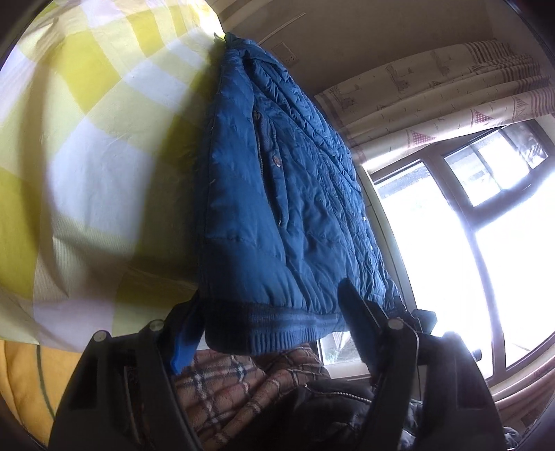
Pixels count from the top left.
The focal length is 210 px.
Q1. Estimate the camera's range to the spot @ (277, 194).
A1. 16.9 cm

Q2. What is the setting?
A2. Indoors, beside a bright window

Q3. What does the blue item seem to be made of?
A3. It seems to be made of denim-like fabric.

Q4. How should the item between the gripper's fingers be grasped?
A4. Pinch its thick hem firmly

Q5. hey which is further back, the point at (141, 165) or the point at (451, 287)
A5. the point at (451, 287)

